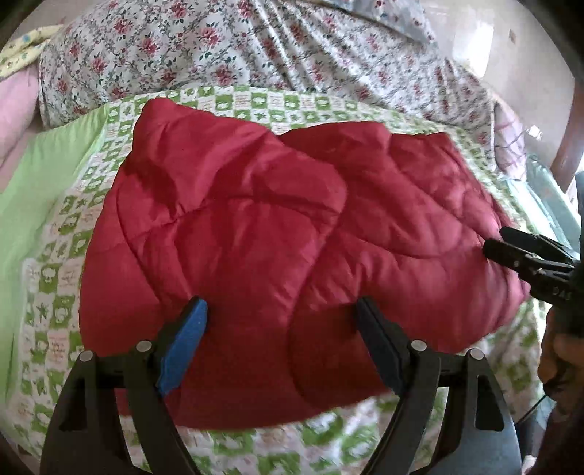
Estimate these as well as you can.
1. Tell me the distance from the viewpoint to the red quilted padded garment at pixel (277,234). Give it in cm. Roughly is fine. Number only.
13
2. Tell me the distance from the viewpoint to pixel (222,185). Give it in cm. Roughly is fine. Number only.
16
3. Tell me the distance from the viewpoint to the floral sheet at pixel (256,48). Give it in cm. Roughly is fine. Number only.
36
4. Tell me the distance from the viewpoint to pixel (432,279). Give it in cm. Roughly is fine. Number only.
12
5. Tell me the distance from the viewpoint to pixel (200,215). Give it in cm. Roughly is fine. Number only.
14
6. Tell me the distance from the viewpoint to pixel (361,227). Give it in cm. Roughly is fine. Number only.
14
